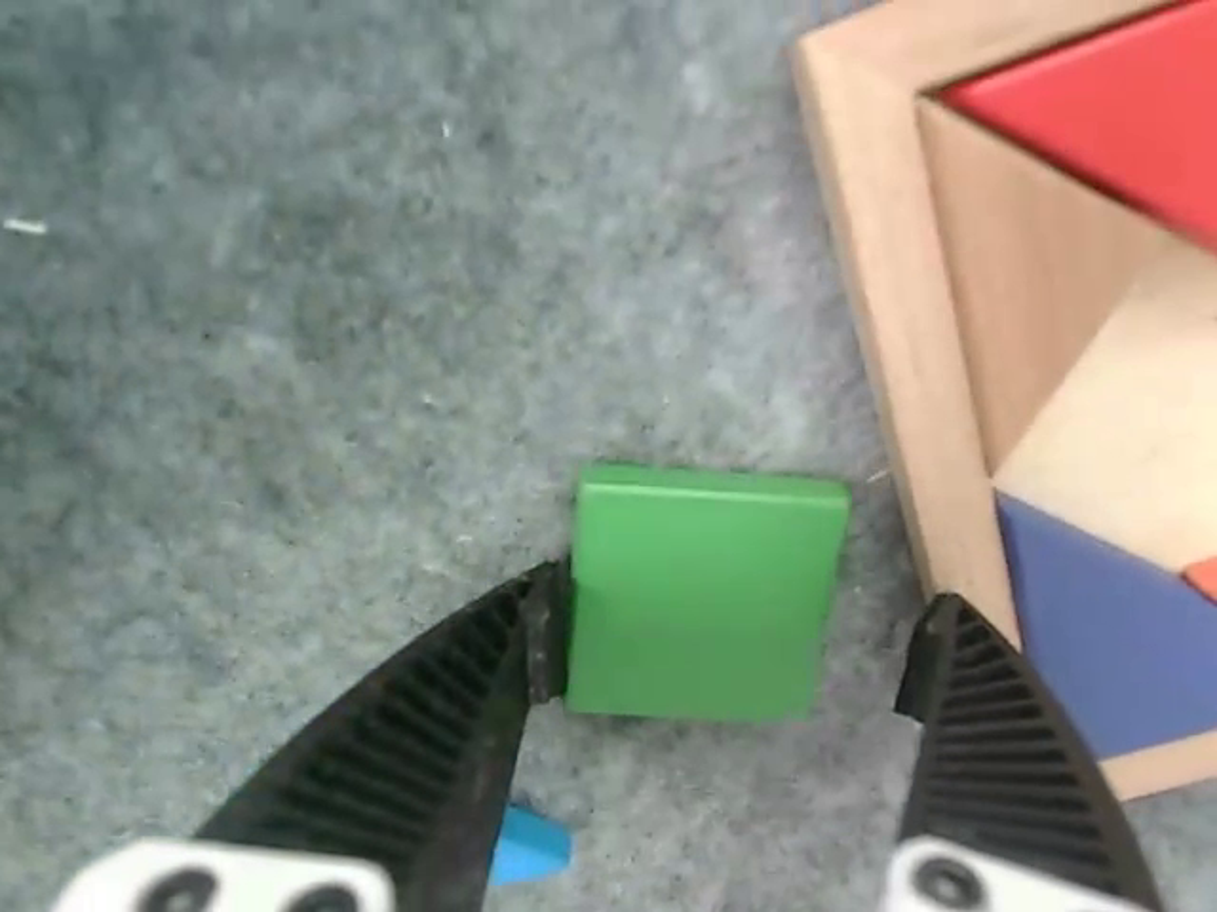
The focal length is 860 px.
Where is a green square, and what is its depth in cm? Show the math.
Position in the image: (704, 601)
Opposite edges: (574, 586), (830, 603)
Size in the image = sqrt((830 - 574)**2 + (603 - 586)**2) = 257 px
Physical size ~ 3.7 cm
Depth = focal length * physical size / size in the image = 860 * 3.7 / 257 = 12.4 cm
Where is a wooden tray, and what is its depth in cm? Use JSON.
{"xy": [885, 266], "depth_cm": 10.7}
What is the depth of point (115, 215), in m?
0.11
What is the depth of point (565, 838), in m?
0.14
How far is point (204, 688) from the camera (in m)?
0.13
